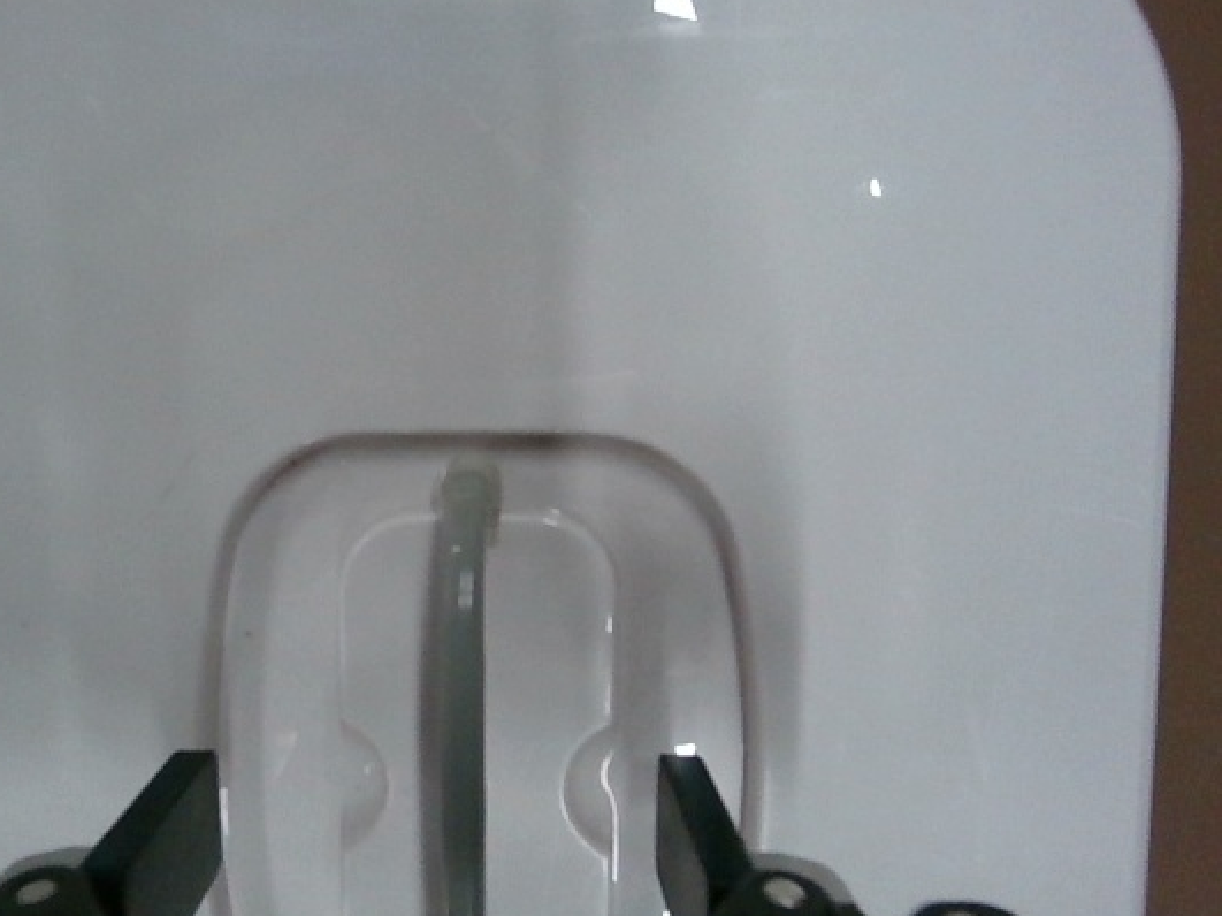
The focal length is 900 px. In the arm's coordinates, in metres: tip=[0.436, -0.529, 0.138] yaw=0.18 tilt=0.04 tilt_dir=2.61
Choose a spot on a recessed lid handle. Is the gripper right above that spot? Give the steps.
Recessed lid handle: pixel (459, 675)
Spot straight below the gripper: (436, 814)
Error right in the image ~ 0.005 m
Error up in the image ~ 0.029 m
Image right, in the arm's axes = (cos(yaw), sin(yaw)) = (cos(0.18), sin(0.18)) = (0.984, 0.179)
Image up, in the arm's axes = (-sin(yaw), cos(yaw)) = (-0.179, 0.984)
Move = error right * image right + error up * image up = 0.005 * (0.984, 0.179) + 0.029 * (-0.179, 0.984) = (0.000, 0.029) m
Target = tip + move = (0.436, -0.529) + (0.000, 0.029) = (0.436, -0.500) m
Distance to move = sqrt(0.000**2 + 0.029**2) = 0.029 m
Lined up (within 0.02 m)? 0.029 >= 0.02, so no
